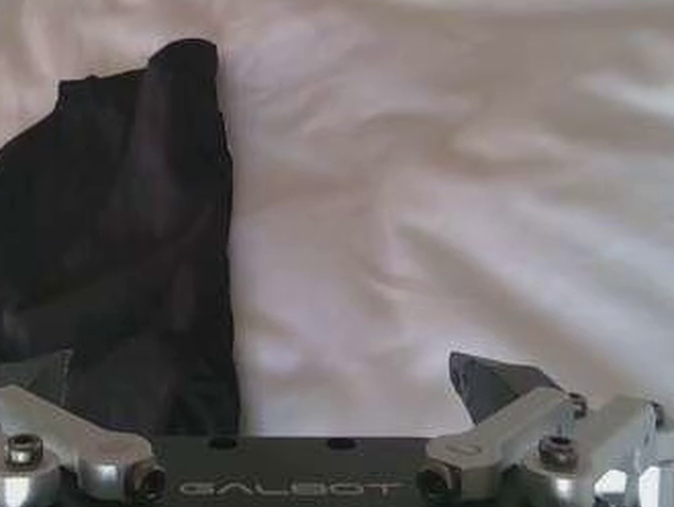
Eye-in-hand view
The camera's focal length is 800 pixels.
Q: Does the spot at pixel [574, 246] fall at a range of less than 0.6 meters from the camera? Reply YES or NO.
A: YES
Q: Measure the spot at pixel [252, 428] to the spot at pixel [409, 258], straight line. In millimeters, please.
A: 91 millimeters
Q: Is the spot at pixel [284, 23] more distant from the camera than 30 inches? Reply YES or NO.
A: NO
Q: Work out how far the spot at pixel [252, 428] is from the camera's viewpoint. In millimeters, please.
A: 314 millimeters
